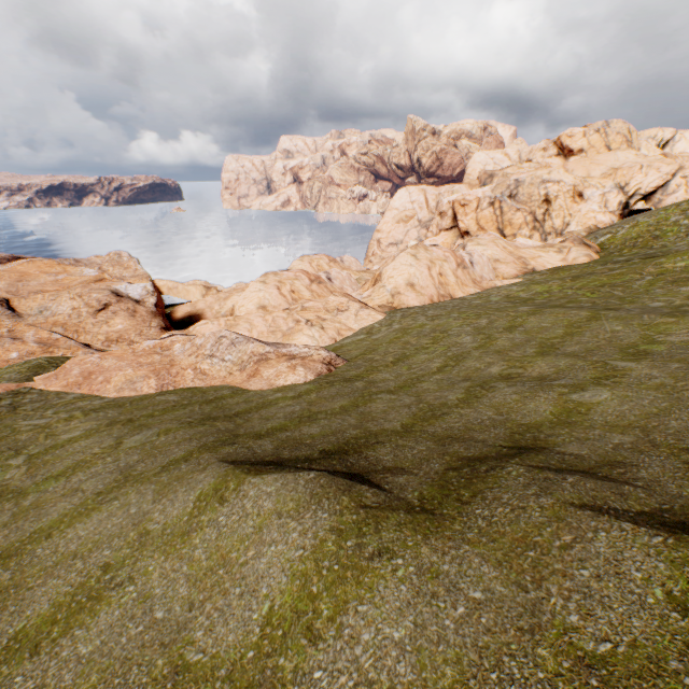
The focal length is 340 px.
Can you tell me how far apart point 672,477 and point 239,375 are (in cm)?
1770

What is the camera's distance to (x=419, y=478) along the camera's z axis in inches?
273

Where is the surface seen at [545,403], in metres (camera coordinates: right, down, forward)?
(6.20, 1.81, 10.64)

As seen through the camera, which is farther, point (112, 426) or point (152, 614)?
point (112, 426)

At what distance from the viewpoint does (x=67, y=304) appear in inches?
1348

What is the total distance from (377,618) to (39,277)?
54.7m

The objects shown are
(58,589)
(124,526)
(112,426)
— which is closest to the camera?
(58,589)

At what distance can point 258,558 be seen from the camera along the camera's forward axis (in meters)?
5.14

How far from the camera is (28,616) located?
5781 mm

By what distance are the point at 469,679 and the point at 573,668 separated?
36.7 inches

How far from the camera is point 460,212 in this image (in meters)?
73.4

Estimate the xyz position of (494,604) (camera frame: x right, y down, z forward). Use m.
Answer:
(1.67, 2.89, 3.83)

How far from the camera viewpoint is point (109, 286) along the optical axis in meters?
36.8

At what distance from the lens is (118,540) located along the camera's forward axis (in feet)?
22.5

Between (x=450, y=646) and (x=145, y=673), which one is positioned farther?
(x=145, y=673)

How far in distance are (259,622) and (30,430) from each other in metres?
16.0

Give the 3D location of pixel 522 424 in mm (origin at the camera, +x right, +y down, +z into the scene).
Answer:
(4986, 2244, 9641)

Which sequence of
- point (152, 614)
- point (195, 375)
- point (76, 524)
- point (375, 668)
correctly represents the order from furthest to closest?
1. point (195, 375)
2. point (76, 524)
3. point (152, 614)
4. point (375, 668)

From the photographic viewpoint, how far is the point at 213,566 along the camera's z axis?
5.47 metres

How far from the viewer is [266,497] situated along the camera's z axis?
591 cm

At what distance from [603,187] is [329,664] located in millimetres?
83094

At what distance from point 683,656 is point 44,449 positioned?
17.1 m
